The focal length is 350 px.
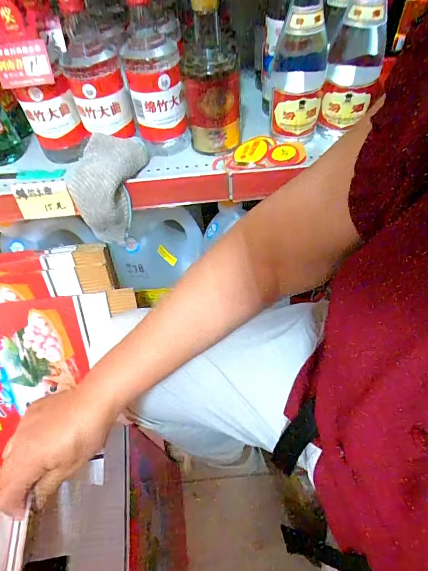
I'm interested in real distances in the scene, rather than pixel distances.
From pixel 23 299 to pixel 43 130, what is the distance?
28.3 centimetres

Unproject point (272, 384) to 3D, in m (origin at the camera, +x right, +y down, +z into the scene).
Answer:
(0.074, 0.124, 0.442)

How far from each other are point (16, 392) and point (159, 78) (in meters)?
0.606

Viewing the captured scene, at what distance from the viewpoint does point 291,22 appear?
42.8 cm

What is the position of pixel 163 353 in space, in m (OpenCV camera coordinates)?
(-0.048, 0.065, 0.335)

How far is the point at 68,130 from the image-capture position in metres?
0.533

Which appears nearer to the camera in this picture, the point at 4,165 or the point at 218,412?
the point at 218,412

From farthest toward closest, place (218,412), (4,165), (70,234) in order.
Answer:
1. (70,234)
2. (4,165)
3. (218,412)

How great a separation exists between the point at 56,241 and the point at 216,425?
43.1cm

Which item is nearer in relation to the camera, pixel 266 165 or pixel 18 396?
pixel 266 165

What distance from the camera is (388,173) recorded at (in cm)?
24.6

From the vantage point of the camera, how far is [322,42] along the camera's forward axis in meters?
0.514

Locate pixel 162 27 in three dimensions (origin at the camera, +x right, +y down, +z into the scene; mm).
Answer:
(-79, -392, 534)

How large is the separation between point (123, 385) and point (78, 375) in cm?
36.1

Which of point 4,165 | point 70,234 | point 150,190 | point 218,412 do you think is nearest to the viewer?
point 218,412

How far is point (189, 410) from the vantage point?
0.456 metres

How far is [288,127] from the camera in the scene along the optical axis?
1.757 feet

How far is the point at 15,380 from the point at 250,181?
56.4cm

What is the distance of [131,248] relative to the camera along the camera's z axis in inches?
25.24

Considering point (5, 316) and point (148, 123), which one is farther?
point (5, 316)

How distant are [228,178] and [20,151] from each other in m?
0.353

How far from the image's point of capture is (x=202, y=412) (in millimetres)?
456

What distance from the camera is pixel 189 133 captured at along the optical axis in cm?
55.0
